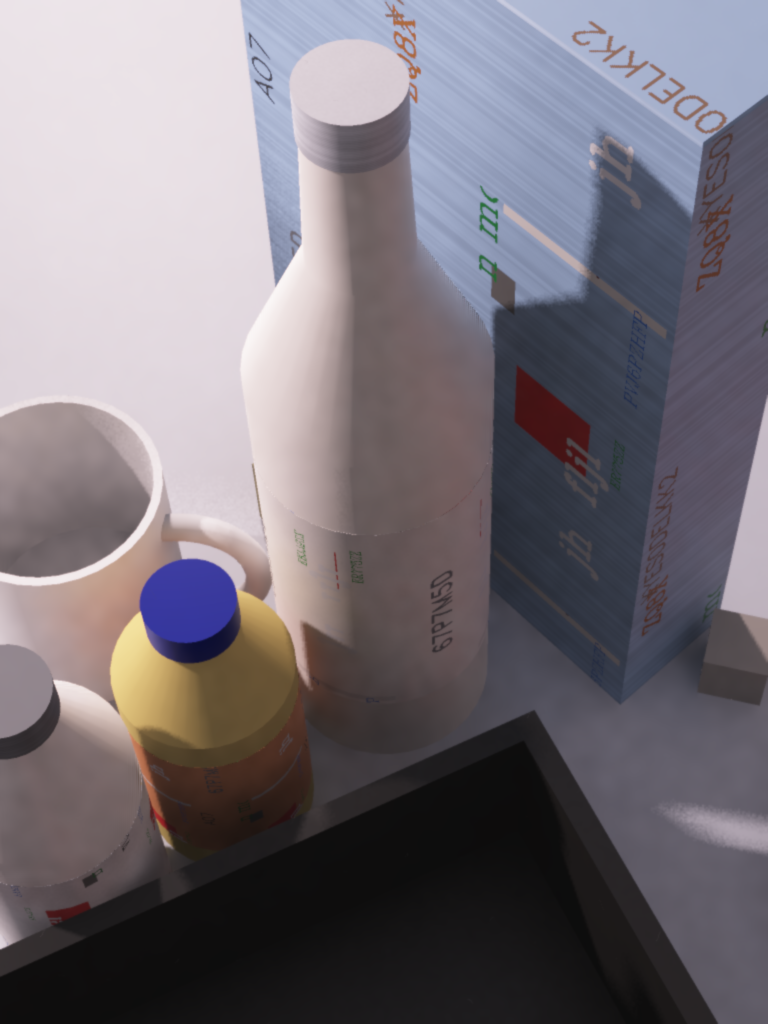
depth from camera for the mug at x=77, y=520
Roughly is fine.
Around 77 cm

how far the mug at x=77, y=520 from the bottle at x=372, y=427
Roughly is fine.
Around 24 cm

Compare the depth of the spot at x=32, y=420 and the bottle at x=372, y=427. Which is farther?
The spot at x=32, y=420

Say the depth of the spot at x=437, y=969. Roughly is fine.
Around 67 cm

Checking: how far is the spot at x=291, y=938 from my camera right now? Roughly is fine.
Around 68 cm

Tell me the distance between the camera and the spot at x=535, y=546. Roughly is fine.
Around 70 cm

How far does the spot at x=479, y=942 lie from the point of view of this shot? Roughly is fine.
Around 68 cm

